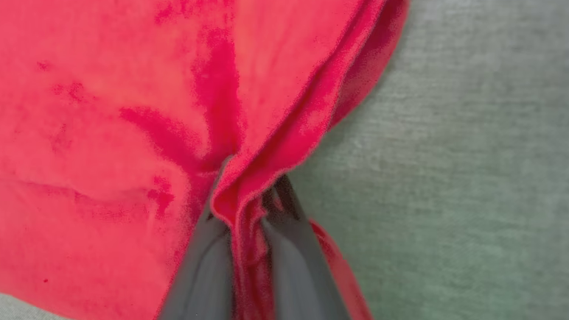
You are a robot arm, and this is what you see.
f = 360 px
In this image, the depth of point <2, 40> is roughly 12.6 cm.
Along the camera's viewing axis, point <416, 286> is 10.7 cm out.
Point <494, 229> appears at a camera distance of 9.9 cm.
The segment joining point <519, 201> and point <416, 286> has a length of 3.5 cm.
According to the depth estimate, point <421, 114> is 9.9 cm from the camera.
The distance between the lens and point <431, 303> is 10.6 cm.
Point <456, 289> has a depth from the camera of 10.4 cm.
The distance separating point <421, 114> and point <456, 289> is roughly 4.9 cm.
